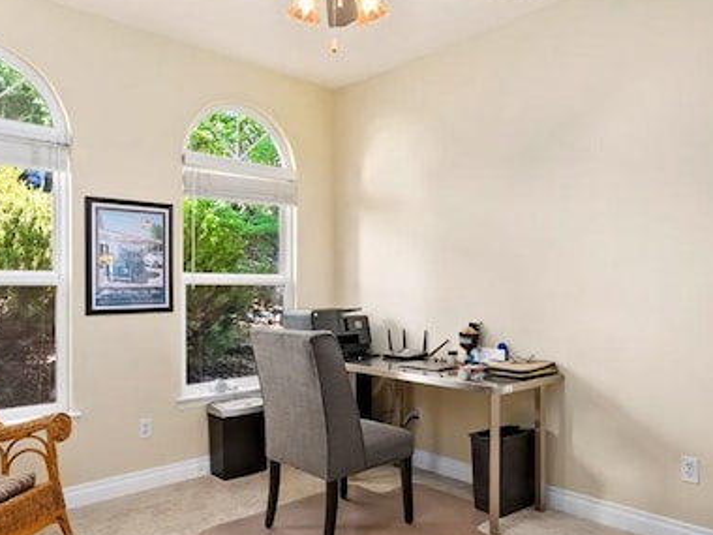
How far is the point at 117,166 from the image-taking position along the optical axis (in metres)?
3.44

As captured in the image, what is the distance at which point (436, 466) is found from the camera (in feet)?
12.2

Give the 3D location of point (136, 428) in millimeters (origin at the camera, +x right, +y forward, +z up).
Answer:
(-1305, 3439, -960)

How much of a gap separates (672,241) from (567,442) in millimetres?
1159

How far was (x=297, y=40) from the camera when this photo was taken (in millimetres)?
3720

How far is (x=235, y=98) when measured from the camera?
4.01 meters

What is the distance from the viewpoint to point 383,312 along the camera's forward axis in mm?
4153

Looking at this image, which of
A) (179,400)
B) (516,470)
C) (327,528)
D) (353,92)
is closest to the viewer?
(327,528)

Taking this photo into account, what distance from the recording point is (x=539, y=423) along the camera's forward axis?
3.11 meters

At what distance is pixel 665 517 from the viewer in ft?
8.78

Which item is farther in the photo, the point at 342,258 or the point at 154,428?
the point at 342,258

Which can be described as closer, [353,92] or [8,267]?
[8,267]

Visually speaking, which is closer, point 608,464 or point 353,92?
point 608,464

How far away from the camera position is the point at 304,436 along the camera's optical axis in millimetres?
2629

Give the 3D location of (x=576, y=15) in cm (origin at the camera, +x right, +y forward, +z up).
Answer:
(115, 316, 130)

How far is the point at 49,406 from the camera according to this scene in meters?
3.22

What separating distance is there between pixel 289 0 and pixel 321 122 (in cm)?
135

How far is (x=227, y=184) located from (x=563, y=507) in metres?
2.84

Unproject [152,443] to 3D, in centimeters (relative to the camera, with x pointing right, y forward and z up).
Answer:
(-123, 350, -107)

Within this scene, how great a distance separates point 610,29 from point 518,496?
2.43m

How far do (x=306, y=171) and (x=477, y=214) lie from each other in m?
1.44

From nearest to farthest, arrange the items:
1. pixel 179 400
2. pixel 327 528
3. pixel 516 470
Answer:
pixel 327 528, pixel 516 470, pixel 179 400

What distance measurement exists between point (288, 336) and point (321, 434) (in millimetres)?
455
